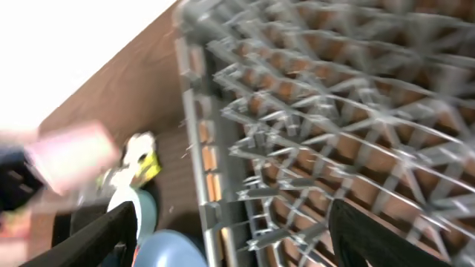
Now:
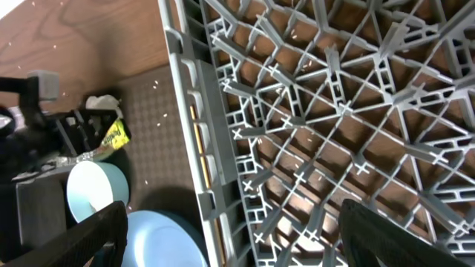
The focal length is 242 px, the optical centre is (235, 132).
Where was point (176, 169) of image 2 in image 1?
[196, 195]
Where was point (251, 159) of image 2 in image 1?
[257, 180]
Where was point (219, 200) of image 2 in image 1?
[224, 215]
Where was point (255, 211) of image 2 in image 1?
[262, 231]
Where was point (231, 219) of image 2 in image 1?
[238, 238]
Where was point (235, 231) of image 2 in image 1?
[241, 248]
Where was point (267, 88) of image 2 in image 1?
[268, 117]
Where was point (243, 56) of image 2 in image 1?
[249, 91]
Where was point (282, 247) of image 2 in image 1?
out of view
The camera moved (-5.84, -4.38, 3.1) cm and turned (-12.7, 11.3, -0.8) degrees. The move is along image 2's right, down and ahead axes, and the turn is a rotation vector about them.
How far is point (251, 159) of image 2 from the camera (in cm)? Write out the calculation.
In image 1: (257, 180)
Lens distortion: small
With the camera's turn undone = (257, 180) rotated by (12.7, -11.3, 0.8) degrees = (209, 126)
Shift in x = 209 - 251 = -42 px
Pixels from centre = 209 - 235 = -26 px
Depth = (focal length · move right - pixels from centre · move ahead) / shift = (242 · (-5.84) - (-26) · 3.1) / (-42) = (-1413.28 - (-80.6)) / (-42) = -1332.68 / (-42) = 31.7 cm
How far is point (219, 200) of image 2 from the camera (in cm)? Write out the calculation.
In image 1: (224, 215)
Lens distortion: small
With the camera's turn undone = (224, 215) rotated by (12.7, -11.3, 0.8) degrees = (176, 159)
Shift in x = 176 - 219 = -43 px
Pixels from centre = 176 - 235 = -59 px
Depth = (focal length · move right - pixels from centre · move ahead) / shift = (242 · (-5.84) - (-59) · 3.1) / (-43) = (-1413.28 - (-182.9)) / (-43) = -1230.38 / (-43) = 28.6 cm
